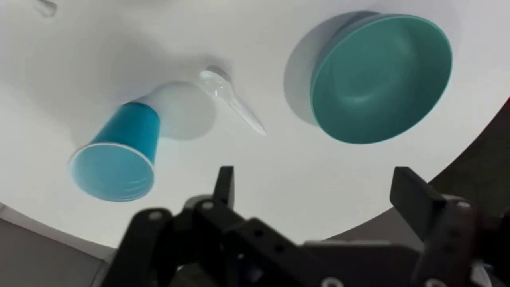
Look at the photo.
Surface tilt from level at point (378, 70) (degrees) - 2 deg
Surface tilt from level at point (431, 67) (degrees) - 69 deg
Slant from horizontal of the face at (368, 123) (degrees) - 69 deg
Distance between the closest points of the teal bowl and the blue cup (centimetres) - 20.0 cm
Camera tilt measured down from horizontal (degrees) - 52 deg
